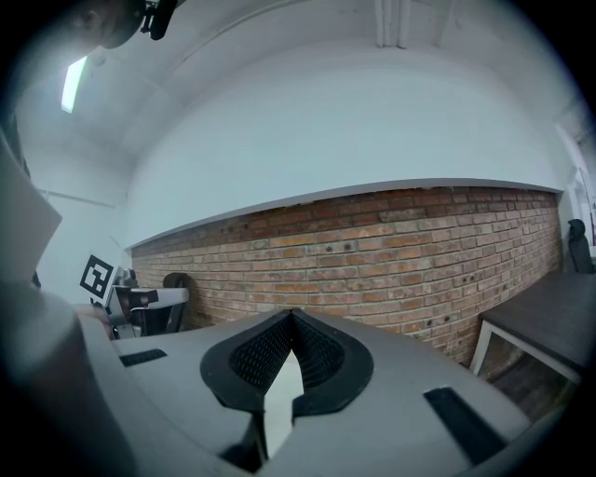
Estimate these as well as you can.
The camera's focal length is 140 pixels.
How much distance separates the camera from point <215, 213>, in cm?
68.1
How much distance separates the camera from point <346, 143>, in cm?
51.1
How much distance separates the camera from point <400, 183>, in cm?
47.6
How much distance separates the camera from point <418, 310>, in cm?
48.8
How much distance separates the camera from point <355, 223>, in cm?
61.3
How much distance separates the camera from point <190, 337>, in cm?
5.4
